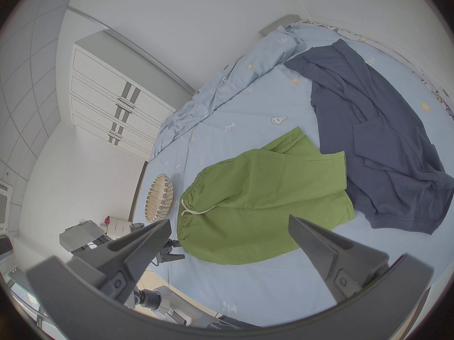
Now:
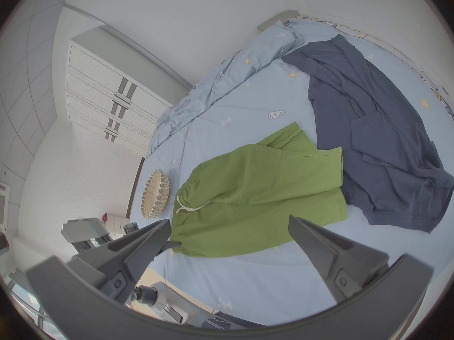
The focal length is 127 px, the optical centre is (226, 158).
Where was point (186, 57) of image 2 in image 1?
[189, 62]
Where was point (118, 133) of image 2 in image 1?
[121, 137]
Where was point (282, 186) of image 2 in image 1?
[287, 190]
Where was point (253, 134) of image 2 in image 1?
[257, 140]
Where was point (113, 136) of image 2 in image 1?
[117, 139]
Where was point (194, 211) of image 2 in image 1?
[199, 214]
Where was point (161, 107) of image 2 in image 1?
[164, 112]
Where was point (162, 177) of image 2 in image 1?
[166, 181]
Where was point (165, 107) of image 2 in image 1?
[168, 112]
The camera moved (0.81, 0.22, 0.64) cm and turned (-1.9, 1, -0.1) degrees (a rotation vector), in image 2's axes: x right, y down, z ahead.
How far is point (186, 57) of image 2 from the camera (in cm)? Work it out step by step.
In image 1: (189, 62)
Lens distortion: too large to triangulate
Estimated depth ~ 127.8 cm
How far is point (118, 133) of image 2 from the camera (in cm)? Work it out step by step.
In image 1: (121, 137)
Lens distortion: too large to triangulate
Estimated depth ~ 166.5 cm
